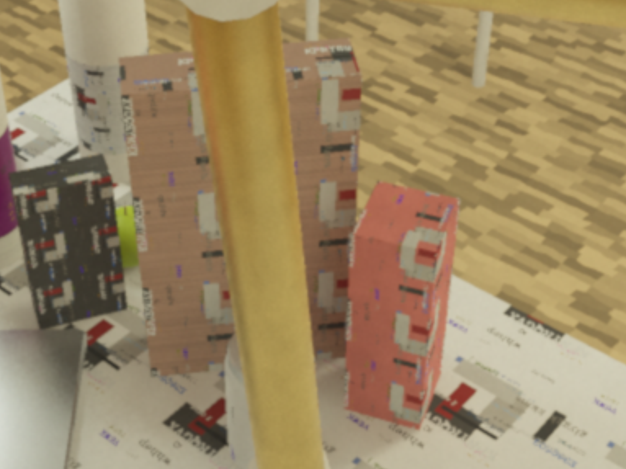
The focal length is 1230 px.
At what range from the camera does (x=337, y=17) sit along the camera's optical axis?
293.2cm

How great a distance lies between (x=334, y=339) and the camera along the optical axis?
114.8cm

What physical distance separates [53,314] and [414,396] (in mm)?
360

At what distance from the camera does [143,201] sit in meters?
1.008

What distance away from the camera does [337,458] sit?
1.078 m

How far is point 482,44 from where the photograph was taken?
2.639 m

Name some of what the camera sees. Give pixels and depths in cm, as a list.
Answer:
- box [69, 239]: 113.0 cm

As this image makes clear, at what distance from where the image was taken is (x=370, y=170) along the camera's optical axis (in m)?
2.483

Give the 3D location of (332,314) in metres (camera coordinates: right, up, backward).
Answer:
(0.018, -0.073, -1.127)

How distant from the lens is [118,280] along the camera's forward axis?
46.59 inches

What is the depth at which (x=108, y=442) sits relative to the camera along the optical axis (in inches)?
42.78

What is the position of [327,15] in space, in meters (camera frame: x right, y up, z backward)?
(0.035, 0.523, -2.938)
